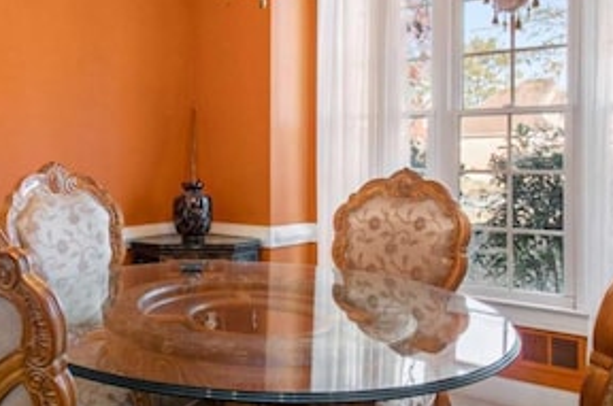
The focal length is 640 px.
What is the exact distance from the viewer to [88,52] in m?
3.10

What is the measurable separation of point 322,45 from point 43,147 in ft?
5.34

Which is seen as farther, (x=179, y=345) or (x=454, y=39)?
(x=454, y=39)

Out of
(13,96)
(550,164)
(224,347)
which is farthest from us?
(550,164)

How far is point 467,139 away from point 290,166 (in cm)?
95

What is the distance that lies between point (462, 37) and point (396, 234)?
1394 mm

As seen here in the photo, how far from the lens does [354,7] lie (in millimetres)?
3533

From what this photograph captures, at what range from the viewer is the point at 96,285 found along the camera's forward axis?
2.22 metres

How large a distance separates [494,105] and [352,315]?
1.94 m

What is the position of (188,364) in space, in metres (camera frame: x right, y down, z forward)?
(-0.24, 0.33, 1.30)

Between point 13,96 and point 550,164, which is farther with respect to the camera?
point 550,164

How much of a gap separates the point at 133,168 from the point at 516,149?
6.42 ft

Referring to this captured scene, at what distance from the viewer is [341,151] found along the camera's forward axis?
3.60 m

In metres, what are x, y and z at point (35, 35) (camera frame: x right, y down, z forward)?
(-1.27, -0.79, 2.83)

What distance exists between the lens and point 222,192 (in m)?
3.73

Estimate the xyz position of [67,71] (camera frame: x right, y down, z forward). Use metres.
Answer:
(-1.18, -0.65, 3.00)

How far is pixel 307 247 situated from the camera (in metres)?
3.83

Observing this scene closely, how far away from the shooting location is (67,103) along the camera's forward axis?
9.86 feet

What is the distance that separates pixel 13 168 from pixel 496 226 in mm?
2362

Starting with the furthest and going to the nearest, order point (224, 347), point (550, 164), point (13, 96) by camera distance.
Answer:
point (550, 164)
point (13, 96)
point (224, 347)

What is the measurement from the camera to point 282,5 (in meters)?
3.57

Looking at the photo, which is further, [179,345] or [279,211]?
[279,211]

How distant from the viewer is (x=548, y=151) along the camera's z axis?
3259mm
